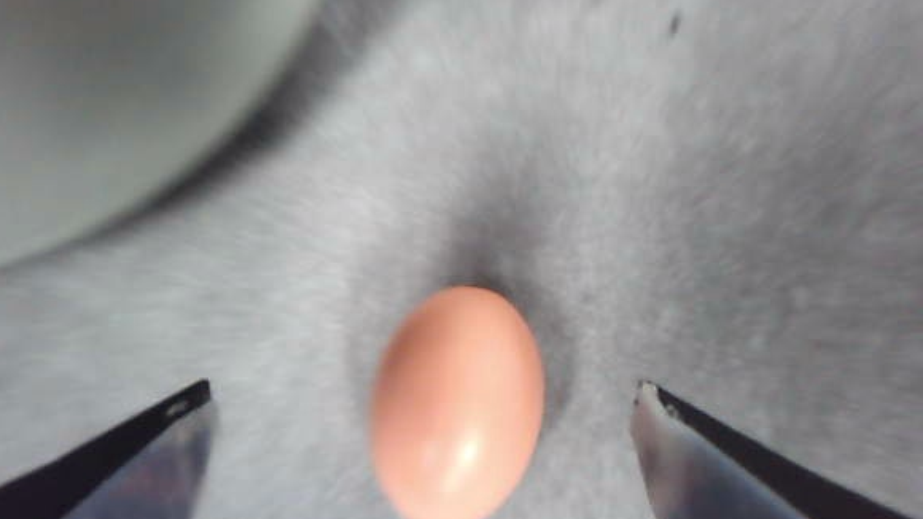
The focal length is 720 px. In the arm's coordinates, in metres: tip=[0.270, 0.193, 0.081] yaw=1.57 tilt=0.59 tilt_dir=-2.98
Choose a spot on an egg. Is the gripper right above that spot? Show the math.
Egg: pixel (457, 397)
Going straight down, the gripper lands at: (438, 401)
Offset right in the image ≈ 0.004 m
Offset up in the image ≈ 0.001 m
Image right, in the arm's axes = (cos(yaw), sin(yaw)) = (cos(1.57), sin(1.57)) = (0.001, 1.000)
Image up, in the arm's axes = (-sin(yaw), cos(yaw)) = (-1.000, 0.001)
Move = offset right * image right + offset up * image up = 0.004 * (0.001, 1.000) + 0.001 * (-1.000, 0.001) = (-0.001, 0.004) m
Target = tip + move = (0.270, 0.193) + (-0.001, 0.004) = (0.269, 0.197) m
Distance to move = sqrt((-0.001)^2 + 0.004^2) = 0.004 m
Lined up (within 0.02 m)? 0.004 < 0.02, so yes
